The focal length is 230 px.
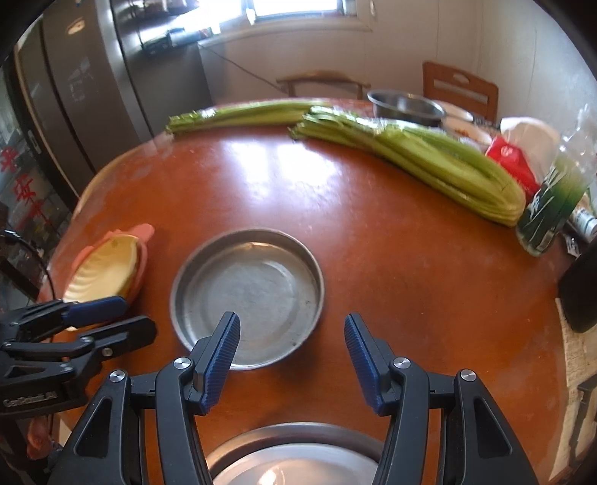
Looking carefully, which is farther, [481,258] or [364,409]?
[481,258]

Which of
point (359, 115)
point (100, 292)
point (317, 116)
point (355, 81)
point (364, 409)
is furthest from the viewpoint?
point (355, 81)

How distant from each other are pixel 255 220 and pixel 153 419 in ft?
0.79

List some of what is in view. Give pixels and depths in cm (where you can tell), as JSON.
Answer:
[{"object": "metal plate", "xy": [298, 433], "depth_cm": 10.1}, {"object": "yellow shell-shaped plate", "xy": [104, 269], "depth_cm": 22.9}, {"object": "round metal pan", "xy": [246, 296], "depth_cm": 20.8}, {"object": "white bowl", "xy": [294, 471]}, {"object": "fridge", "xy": [82, 92]}]

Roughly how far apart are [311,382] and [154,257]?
229 mm

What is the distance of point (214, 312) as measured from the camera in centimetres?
19.9

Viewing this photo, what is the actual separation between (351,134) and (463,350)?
0.33 metres

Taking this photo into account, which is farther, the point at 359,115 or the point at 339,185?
the point at 359,115

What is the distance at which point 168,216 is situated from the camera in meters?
0.30

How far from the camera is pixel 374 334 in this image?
178mm

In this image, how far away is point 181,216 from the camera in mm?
292

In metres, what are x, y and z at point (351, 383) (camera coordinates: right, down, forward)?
(0.042, 0.109, 0.154)

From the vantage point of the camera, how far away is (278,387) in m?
0.16

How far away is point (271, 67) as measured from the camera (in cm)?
100.3

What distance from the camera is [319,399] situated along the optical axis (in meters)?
0.15

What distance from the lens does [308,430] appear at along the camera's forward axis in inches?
4.01

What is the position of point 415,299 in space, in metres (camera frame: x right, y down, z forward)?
(0.109, 0.052, 0.193)

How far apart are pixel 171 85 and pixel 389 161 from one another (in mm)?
1052
